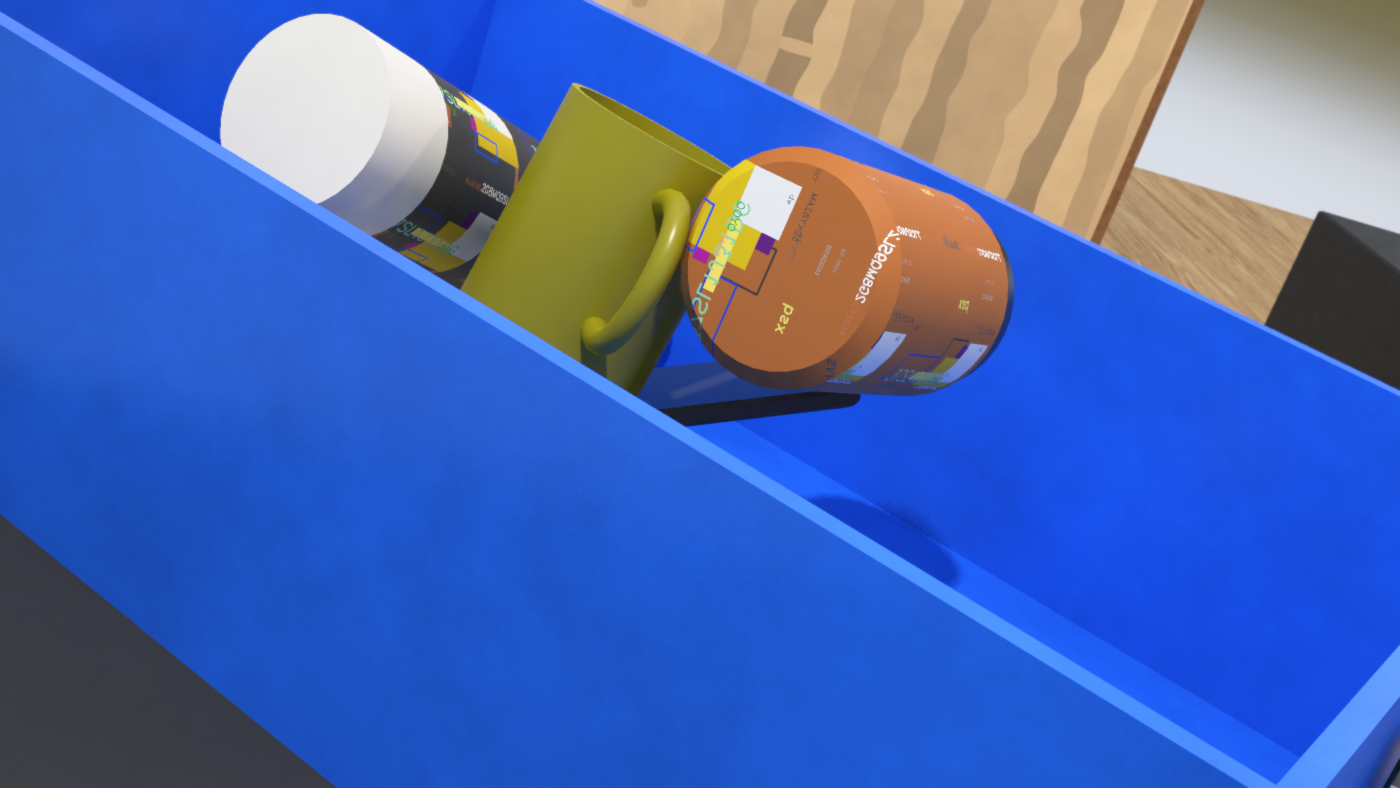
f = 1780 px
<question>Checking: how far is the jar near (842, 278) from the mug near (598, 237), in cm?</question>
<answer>10.3cm.</answer>
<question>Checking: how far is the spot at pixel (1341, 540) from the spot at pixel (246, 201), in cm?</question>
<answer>48.7cm.</answer>
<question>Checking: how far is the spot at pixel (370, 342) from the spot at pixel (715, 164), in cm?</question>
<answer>22.7cm.</answer>
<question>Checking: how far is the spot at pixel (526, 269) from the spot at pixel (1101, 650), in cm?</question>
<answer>34.4cm.</answer>
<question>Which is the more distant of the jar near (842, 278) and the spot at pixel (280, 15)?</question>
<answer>The spot at pixel (280, 15).</answer>
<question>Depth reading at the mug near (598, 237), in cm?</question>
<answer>65.6cm.</answer>
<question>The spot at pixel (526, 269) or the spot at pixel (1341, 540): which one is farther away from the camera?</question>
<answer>The spot at pixel (1341, 540).</answer>
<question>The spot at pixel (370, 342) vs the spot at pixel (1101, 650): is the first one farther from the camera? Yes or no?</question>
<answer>No.</answer>
